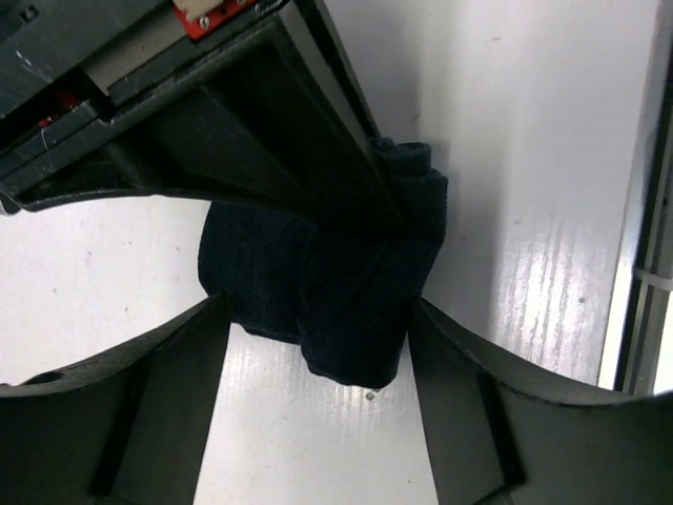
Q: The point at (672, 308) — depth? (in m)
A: 0.141 m
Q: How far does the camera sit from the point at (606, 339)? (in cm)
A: 14.9 cm
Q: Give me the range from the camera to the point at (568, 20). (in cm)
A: 14.2 cm
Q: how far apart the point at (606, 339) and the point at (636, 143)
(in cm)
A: 7.0 cm
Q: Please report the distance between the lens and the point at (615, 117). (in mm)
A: 141 mm
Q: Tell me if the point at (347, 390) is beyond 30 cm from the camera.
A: no
